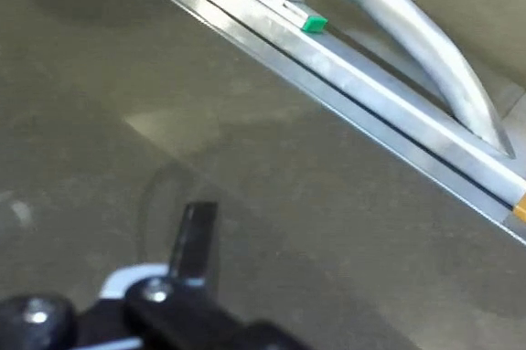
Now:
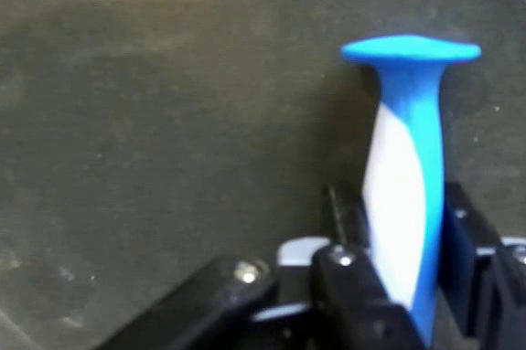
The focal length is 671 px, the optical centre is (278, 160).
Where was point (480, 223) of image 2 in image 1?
on the gripper
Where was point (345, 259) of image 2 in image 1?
on the gripper
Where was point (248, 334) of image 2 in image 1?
on the gripper
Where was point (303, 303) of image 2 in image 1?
on the gripper
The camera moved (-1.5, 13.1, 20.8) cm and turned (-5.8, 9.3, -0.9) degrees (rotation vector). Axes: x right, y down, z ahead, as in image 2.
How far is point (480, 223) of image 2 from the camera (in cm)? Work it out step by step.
In image 1: it moves with the camera, so can't triangulate
Estimated depth: about 14.5 cm
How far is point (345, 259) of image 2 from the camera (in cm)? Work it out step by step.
In image 1: it moves with the camera, so can't triangulate
Estimated depth: about 12.5 cm
